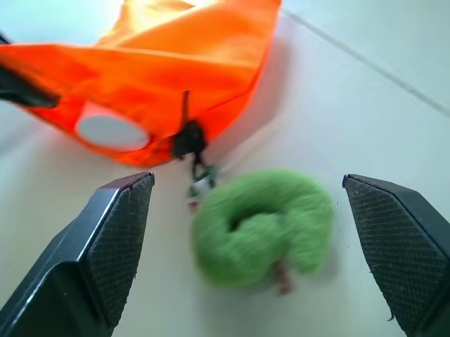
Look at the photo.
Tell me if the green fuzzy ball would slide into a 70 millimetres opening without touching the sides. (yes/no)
yes
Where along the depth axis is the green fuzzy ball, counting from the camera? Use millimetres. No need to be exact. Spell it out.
one hundred twenty-nine millimetres
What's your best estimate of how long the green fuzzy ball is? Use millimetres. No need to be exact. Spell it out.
sixty-seven millimetres
